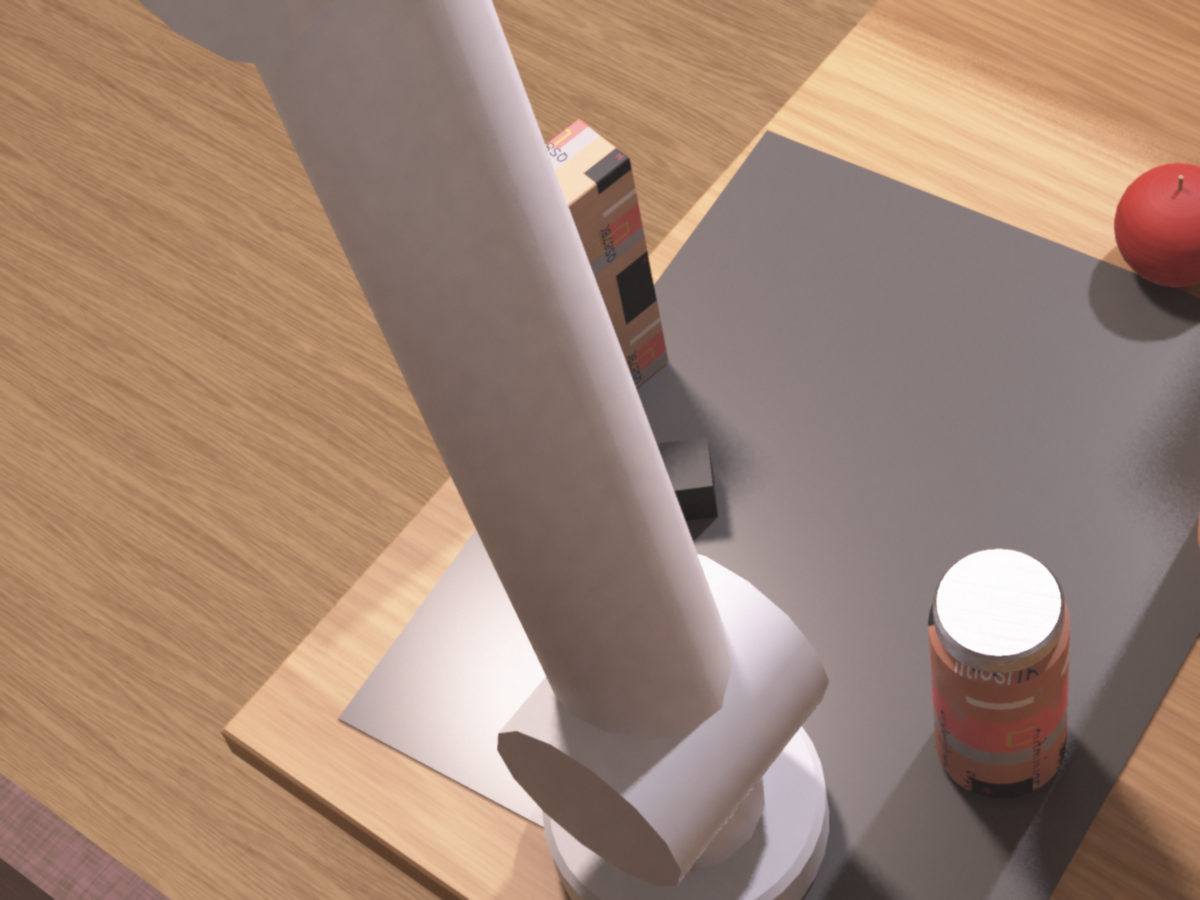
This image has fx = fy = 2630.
Is the jar at <999, 672> nearer the camera than the cube at <691, 476>, or is it the reverse? Answer: the jar
What depth would a depth sensor at the camera report for the spot at <604, 414>? Answer: 1.02 m
Give me the range from the camera to the spot at <675, 708>. Answer: 1.15 m
Camera distance of the spot at <918, 229>? Answer: 1.51 m
Can you tell how far the spot at <1102, 617> is from the camera? Answer: 1.36 m
